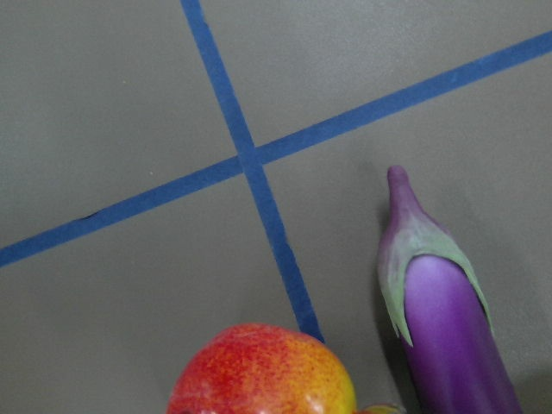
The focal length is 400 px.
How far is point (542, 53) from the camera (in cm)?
19.2
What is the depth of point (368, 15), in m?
0.206
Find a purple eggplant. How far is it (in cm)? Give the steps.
Location: (454, 337)
Edges: (389, 315), (477, 282)
Apparent size = √((477 - 389)² + (315 - 282)²) = 94 px
True size ≈ 3.9 cm
Depth = focal length · true size / apparent size = 400 · 3.9 / 94 = 16.6 cm
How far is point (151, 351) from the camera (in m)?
0.209
